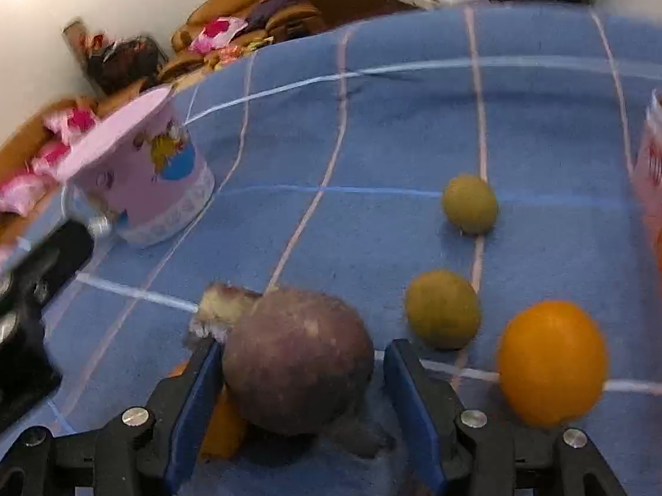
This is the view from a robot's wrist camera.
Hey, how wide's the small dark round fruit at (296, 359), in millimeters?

42 millimeters

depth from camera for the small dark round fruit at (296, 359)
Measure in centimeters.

8.9 centimeters

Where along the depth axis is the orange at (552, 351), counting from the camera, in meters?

0.080 meters

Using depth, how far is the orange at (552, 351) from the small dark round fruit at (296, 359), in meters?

0.071 meters

